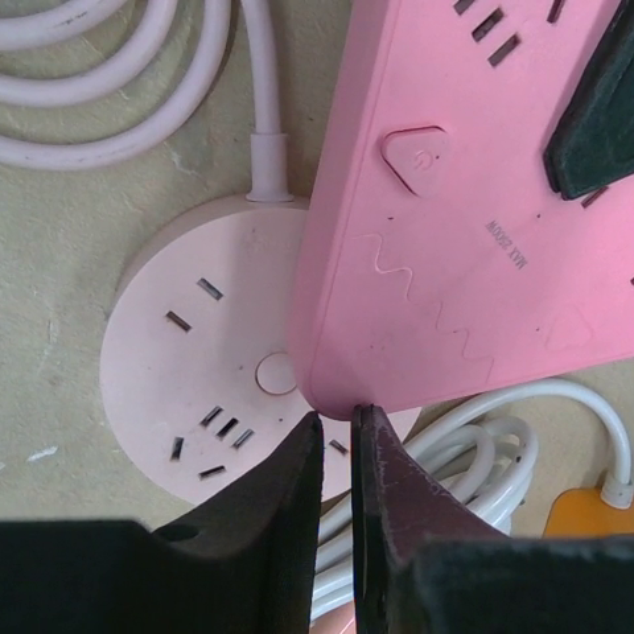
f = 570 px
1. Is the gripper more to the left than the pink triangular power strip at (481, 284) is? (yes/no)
yes
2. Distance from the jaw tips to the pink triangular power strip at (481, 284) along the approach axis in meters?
The forward distance from the fingertips along the gripper's axis to the pink triangular power strip at (481, 284) is 0.019 m.
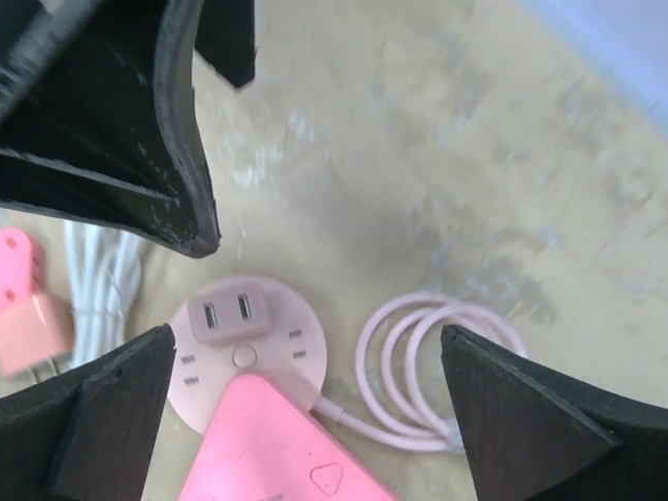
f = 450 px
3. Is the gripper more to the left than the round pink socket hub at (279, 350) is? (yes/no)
no
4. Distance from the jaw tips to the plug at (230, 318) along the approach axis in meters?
The forward distance from the fingertips along the gripper's axis to the plug at (230, 318) is 0.054 m.
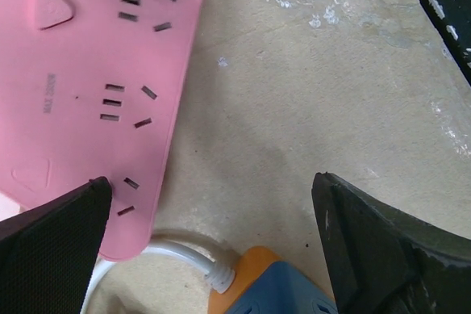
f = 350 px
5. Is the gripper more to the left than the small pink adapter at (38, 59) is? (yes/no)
no
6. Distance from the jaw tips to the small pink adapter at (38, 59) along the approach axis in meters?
The forward distance from the fingertips along the gripper's axis to the small pink adapter at (38, 59) is 0.023 m.
